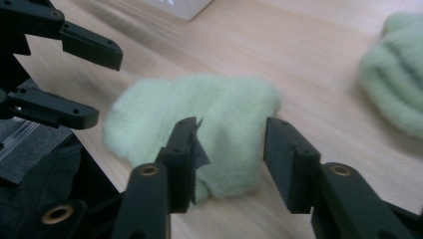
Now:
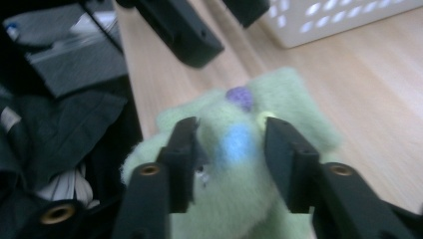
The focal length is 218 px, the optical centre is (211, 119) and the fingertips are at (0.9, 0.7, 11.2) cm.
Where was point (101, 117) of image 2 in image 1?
[62, 172]
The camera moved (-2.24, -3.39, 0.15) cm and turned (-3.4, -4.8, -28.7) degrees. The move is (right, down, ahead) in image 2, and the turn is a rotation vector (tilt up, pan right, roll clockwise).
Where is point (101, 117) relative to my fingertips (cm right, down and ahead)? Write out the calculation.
Match in image 1: (62, 172)
Lens distortion: small
Without the rotation = (62, 172) rotated by (3.4, 4.8, 28.7) degrees = (84, 88)
Disparity in y = 88 - 117 = -29 px
Pixels from centre = 88 - 119 = -31 px
Depth = (focal length * move down - pixels from centre * move ahead) / disparity = (218 * (-3.39) - (-31) * 0.15) / (-29) = (-739.02 - (-4.65)) / (-29) = -734.37 / (-29) = 25.3 cm
Right of the camera: about -12.9 cm
Down from the camera: about -0.3 cm
Offset = (right, down, depth) - fingertips = (-12.9, -0.3, 25.3) - (0.9, 0.7, 11.2) = (-13.8, -1.0, 14.1) cm
Is that point where the fingertips would close? no
